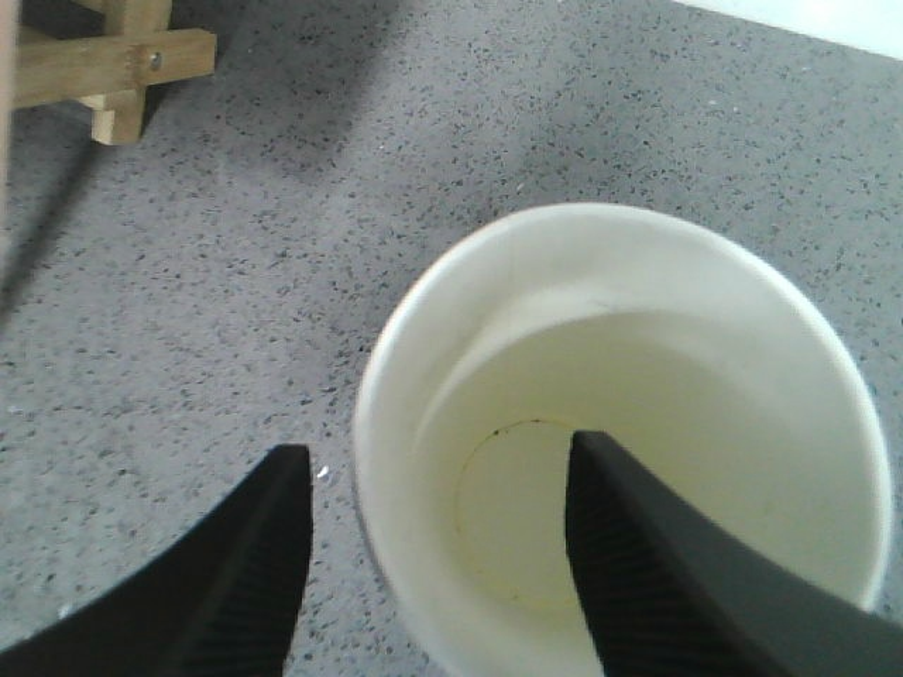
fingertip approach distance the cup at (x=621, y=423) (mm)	67
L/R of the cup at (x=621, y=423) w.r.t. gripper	right
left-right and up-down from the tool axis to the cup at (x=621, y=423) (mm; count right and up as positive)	(53, -30)
